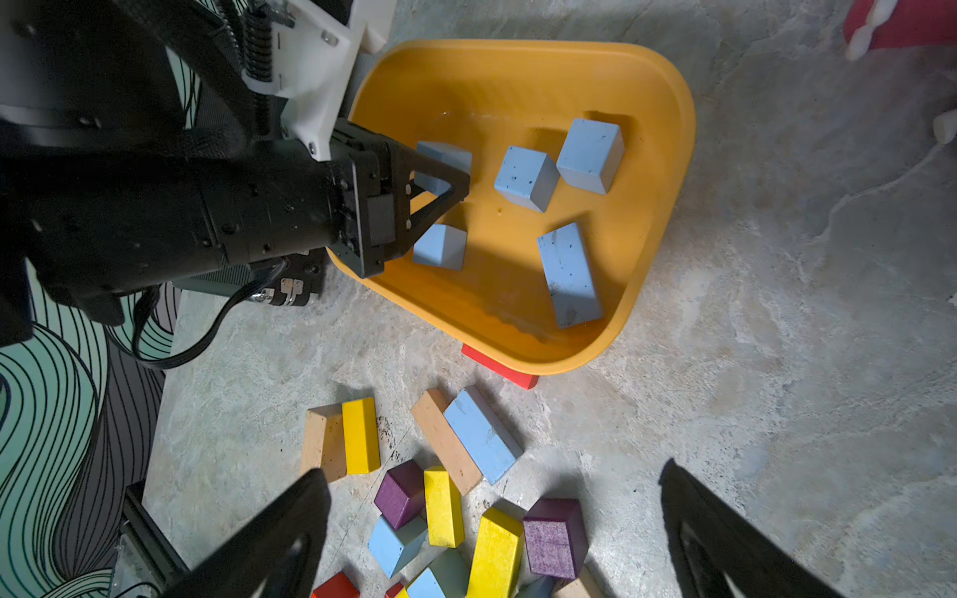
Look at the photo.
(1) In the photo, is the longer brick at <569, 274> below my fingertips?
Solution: No.
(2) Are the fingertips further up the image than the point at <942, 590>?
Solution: Yes.
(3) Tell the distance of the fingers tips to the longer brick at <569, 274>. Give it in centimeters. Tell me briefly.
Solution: The Euclidean distance from the gripper fingertips to the longer brick at <569, 274> is 14.8 centimeters.
